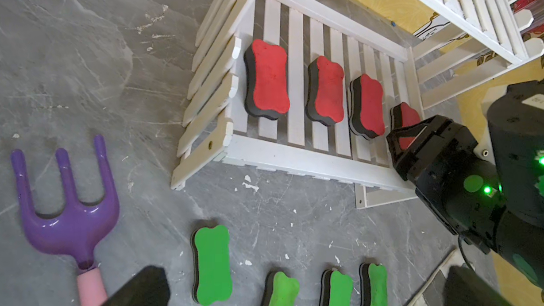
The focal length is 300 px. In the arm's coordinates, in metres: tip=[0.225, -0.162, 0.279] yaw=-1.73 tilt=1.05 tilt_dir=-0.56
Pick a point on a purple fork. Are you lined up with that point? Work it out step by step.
Purple fork: at (76, 229)
Spot straight below the gripper: (150, 275)
Gap right in the picture ≈ -0.072 m
Gap up in the picture ≈ 0.037 m
Picture right, in the arm's axes = (cos(yaw), sin(yaw)) = (cos(-1.73), sin(-1.73)) = (-0.159, -0.987)
Picture up, in the arm's axes = (-sin(yaw), cos(yaw)) = (0.987, -0.159)
Move = gap right × picture right + gap up × picture up = -0.072 × (-0.159, -0.987) + 0.037 × (0.987, -0.159) = (0.048, 0.065) m
Goal = tip + move = (0.225, -0.162) + (0.048, 0.065) = (0.273, -0.097) m
Length of the move = √(0.048² + 0.065²) = 0.081 m
Lined up (within 0.02 m)? 0.081 ≥ 0.02, so no
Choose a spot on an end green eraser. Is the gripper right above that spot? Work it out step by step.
End green eraser: at (375, 273)
Spot straight below the gripper: (150, 275)
Gap right in the picture ≈ 0.301 m
Gap up in the picture ≈ -0.002 m
Picture right, in the arm's axes = (cos(yaw), sin(yaw)) = (cos(-1.73), sin(-1.73)) = (-0.159, -0.987)
Picture up, in the arm's axes = (-sin(yaw), cos(yaw)) = (0.987, -0.159)
Move = gap right × picture right + gap up × picture up = 0.301 × (-0.159, -0.987) + (-0.002) × (0.987, -0.159) = (-0.050, -0.297) m
Goal = tip + move = (0.225, -0.162) + (-0.050, -0.297) = (0.175, -0.459) m
Length of the move = √((-0.050)² + (-0.297)²) = 0.301 m
Lined up (within 0.02 m)? 0.301 ≥ 0.02, so no
